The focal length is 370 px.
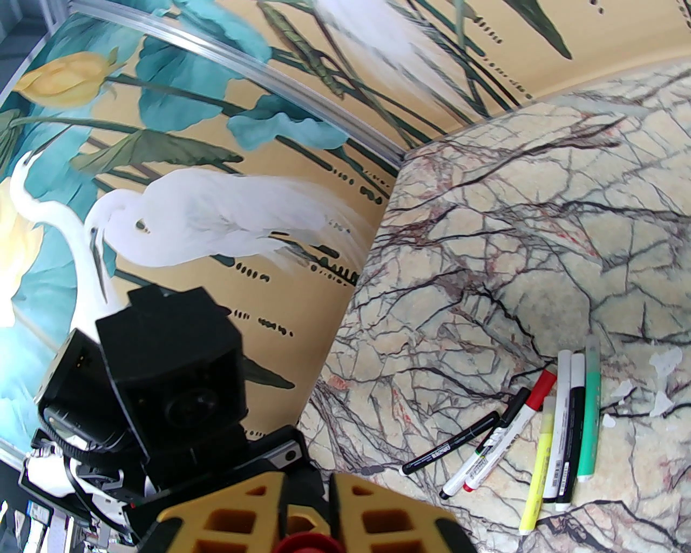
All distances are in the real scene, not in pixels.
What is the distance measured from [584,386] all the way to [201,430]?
0.998 feet

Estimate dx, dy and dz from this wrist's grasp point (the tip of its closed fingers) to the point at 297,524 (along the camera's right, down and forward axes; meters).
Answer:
(-0.008, 0.044, 0.025)

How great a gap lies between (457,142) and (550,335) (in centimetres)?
42.6

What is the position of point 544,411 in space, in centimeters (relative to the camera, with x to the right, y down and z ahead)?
(21.5, 12.1, 26.4)

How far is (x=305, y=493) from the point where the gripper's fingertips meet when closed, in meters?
0.050

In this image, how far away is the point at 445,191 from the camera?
57.7 centimetres

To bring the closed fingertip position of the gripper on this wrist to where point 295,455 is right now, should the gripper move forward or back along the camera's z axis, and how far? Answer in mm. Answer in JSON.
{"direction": "forward", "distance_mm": 72}

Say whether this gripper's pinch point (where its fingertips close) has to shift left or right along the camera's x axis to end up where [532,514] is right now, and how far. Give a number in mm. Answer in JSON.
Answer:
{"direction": "right", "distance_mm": 188}

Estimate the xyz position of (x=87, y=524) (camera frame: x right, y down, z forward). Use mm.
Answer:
(-276, 301, 293)

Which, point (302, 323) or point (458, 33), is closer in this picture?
point (458, 33)

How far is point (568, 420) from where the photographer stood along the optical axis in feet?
0.762

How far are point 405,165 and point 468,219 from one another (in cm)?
30.4

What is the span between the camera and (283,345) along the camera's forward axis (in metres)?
0.749

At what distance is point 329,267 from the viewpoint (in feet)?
2.575

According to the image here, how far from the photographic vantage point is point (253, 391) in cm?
72.8

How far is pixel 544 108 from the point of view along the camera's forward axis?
0.406 m

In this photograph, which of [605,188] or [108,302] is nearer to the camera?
[605,188]

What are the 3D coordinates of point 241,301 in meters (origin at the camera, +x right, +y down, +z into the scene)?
(-0.140, 0.042, 0.717)

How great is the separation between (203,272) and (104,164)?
1.007ft

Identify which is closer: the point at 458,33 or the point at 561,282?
the point at 561,282

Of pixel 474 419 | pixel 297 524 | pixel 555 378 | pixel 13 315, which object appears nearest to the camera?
pixel 297 524

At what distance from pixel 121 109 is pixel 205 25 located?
0.827ft

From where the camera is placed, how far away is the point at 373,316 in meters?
0.621

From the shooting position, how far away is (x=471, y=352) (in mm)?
394

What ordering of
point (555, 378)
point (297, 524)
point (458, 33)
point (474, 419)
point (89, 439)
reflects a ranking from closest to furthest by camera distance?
1. point (297, 524)
2. point (89, 439)
3. point (555, 378)
4. point (474, 419)
5. point (458, 33)

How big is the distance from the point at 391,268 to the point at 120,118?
62.0cm

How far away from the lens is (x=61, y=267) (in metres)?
0.580
